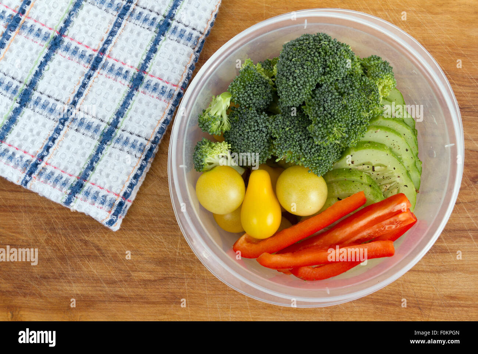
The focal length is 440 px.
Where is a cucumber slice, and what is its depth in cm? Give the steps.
Location: (379, 168)
Endpoints: (347, 148), (416, 192)
Apparent size = √((416 − 347)² + (192 − 148)²) = 82 px
Actual size ≈ 4.6 cm
Depth = focal length × actual size ÷ apparent size = 440 × 4.6 ÷ 82 = 24.7 cm
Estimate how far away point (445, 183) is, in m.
0.261
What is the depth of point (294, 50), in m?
0.236
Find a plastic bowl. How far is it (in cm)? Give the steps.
Location: (430, 152)
Endpoints: (203, 262), (433, 59)
Apparent size = √((433 − 203)² + (262 − 59)²) = 307 px
Actual size ≈ 18.2 cm
Depth = focal length × actual size ÷ apparent size = 440 × 18.2 ÷ 307 = 26.1 cm
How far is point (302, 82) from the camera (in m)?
0.233
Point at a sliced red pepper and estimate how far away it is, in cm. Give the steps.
Location: (324, 255)
Endpoints: (259, 262), (393, 247)
Apparent size = √((393 − 259)² + (262 − 247)²) = 135 px
Actual size ≈ 7.4 cm
Depth = focal length × actual size ÷ apparent size = 440 × 7.4 ÷ 135 = 24.1 cm
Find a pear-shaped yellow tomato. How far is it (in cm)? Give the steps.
Location: (260, 206)
Endpoints: (259, 170), (261, 238)
Apparent size = √((261 − 259)² + (238 − 170)²) = 68 px
Actual size ≈ 3.8 cm
Depth = focal length × actual size ÷ apparent size = 440 × 3.8 ÷ 68 = 24.6 cm
